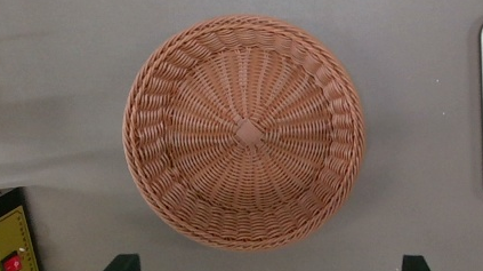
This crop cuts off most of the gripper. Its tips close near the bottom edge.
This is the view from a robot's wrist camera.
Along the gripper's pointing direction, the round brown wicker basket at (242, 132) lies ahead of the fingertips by 0.422 meters.
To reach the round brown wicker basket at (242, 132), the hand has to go left.
